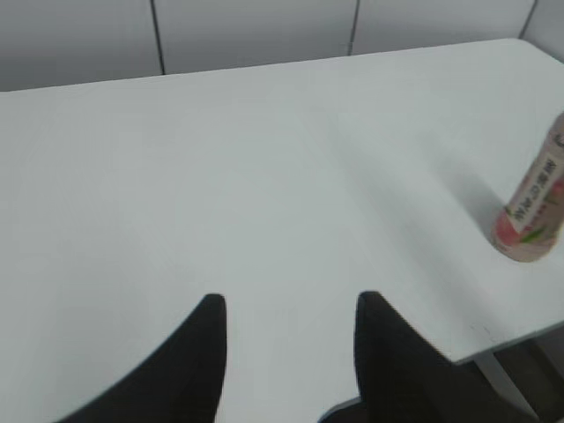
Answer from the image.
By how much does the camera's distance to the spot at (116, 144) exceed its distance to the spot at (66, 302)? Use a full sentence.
Along the optical axis, the spot at (116, 144) is offset behind the spot at (66, 302) by 168 mm.
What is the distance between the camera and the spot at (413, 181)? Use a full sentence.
In this image, the depth of the spot at (413, 181) is roughly 559 mm.
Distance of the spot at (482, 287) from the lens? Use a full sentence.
Judging by eye, the spot at (482, 287) is 446 mm from the camera.
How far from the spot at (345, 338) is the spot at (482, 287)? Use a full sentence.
The spot at (482, 287) and the spot at (345, 338) sit about 161 mm from each other.
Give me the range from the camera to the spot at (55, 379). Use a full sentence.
In camera coordinates, the spot at (55, 379) has a depth of 345 mm.
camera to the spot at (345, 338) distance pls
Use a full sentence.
The spot at (345, 338) lies at roughly 390 mm from the camera.
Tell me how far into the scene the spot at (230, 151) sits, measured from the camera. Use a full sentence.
Along the camera's viewing axis, the spot at (230, 151) is 574 mm out.
